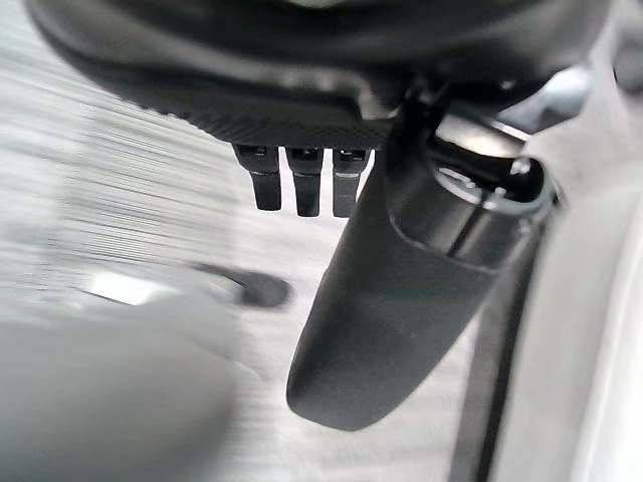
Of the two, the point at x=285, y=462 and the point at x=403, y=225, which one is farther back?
the point at x=285, y=462
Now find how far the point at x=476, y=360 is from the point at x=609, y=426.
0.302m
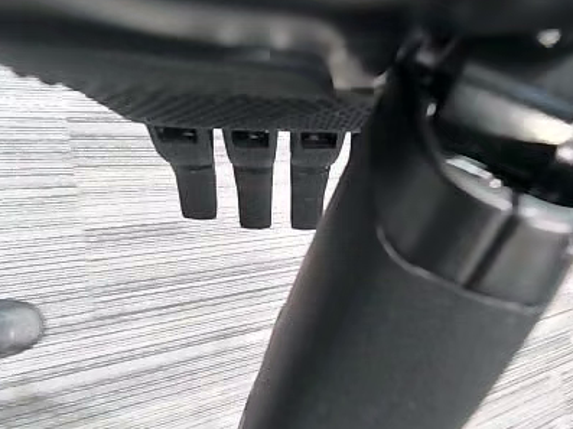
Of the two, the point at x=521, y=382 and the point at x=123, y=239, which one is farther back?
the point at x=521, y=382
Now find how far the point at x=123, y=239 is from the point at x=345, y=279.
0.570m
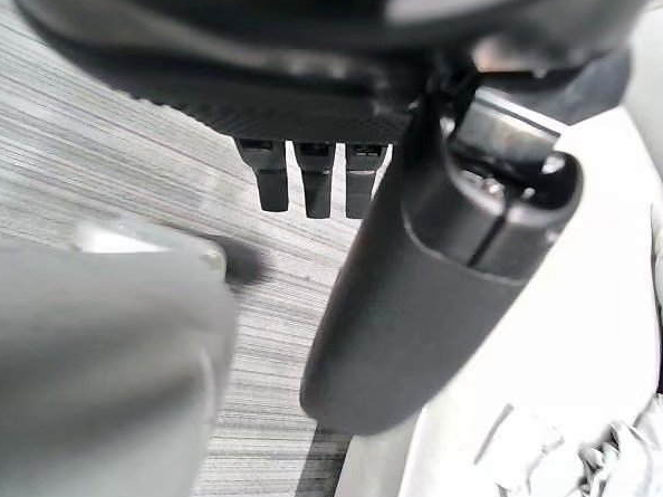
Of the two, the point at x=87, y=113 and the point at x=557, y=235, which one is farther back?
the point at x=87, y=113
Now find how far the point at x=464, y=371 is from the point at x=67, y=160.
0.613m
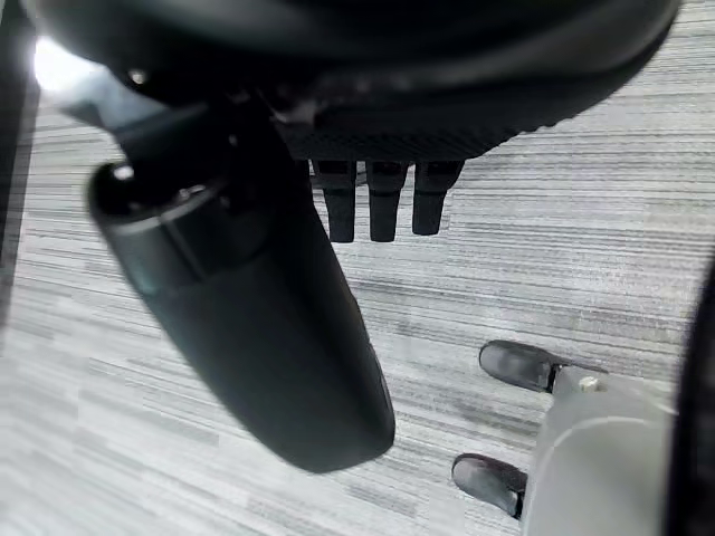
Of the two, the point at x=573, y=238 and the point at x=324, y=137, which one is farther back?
the point at x=573, y=238
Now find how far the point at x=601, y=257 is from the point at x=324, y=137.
0.609m
